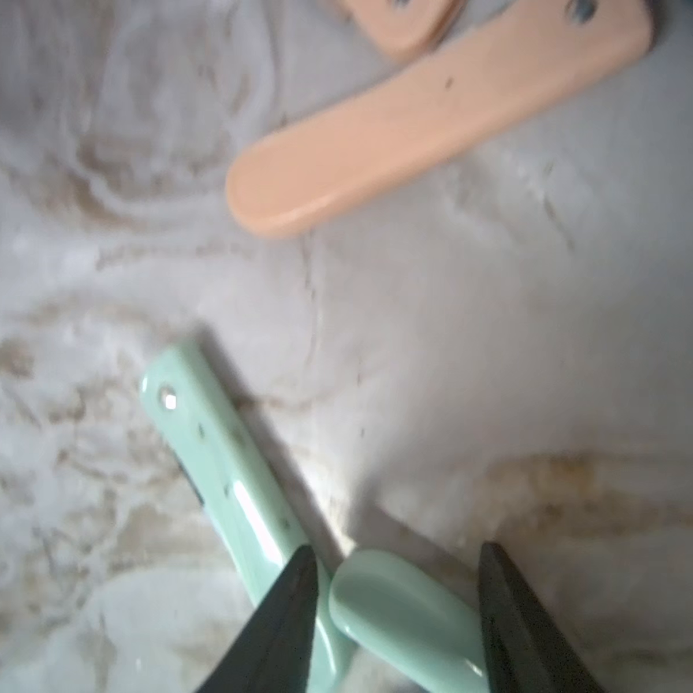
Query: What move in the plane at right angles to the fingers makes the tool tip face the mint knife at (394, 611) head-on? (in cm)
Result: left 0.2 cm, then down 1.0 cm
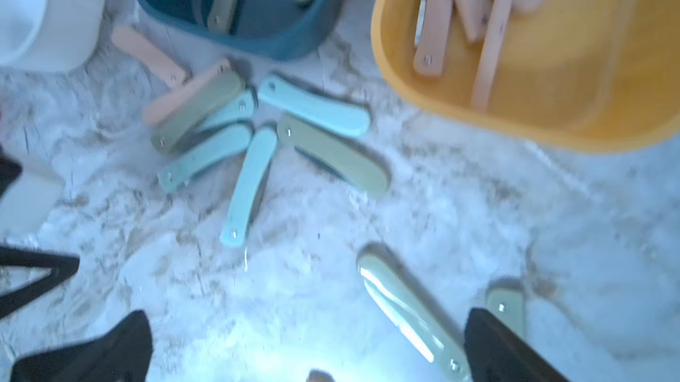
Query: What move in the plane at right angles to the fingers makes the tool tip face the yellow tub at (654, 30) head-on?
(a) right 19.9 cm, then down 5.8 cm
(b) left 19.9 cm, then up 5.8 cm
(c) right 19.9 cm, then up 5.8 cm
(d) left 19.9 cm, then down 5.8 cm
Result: (c)
